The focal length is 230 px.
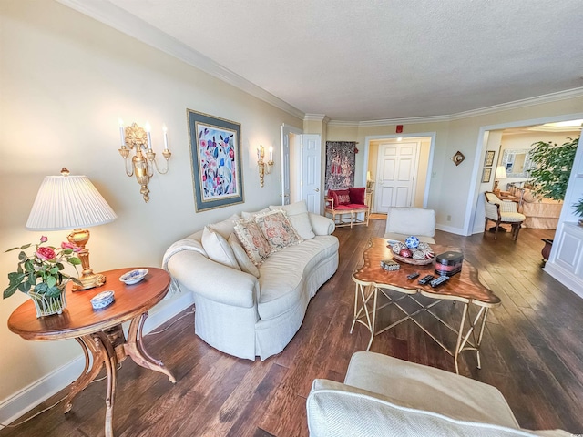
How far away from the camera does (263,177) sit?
342 cm

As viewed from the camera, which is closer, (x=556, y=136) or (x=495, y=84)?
(x=495, y=84)

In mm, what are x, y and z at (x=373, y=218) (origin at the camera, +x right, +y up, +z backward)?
(2279, -13, -6363)

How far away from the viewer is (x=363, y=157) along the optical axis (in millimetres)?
5793

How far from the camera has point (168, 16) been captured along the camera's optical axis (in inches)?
63.9

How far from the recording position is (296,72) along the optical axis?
8.38 ft

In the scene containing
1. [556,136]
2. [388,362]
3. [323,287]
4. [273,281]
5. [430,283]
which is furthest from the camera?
[556,136]

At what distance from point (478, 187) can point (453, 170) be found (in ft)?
1.85

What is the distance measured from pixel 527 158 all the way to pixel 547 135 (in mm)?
643

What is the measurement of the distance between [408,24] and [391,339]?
2444mm

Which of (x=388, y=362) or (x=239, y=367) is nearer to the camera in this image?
(x=388, y=362)

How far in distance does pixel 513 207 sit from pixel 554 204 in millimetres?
1098

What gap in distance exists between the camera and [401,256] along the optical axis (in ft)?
6.44

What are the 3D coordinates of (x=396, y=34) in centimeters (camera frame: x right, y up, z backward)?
(84, 147, -183)

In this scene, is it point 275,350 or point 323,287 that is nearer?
point 275,350

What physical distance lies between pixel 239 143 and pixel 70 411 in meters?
2.62

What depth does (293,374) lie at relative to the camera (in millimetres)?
1578

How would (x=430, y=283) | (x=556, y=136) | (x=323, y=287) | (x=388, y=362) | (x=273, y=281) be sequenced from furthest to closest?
(x=556, y=136), (x=323, y=287), (x=273, y=281), (x=430, y=283), (x=388, y=362)

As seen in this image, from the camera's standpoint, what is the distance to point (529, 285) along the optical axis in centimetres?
272

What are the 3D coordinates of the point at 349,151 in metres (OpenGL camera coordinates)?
(1.45, 1.67, -5.75)

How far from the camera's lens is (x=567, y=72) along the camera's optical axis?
2590 mm

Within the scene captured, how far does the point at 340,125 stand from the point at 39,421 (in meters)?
6.05

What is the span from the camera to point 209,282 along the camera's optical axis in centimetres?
155
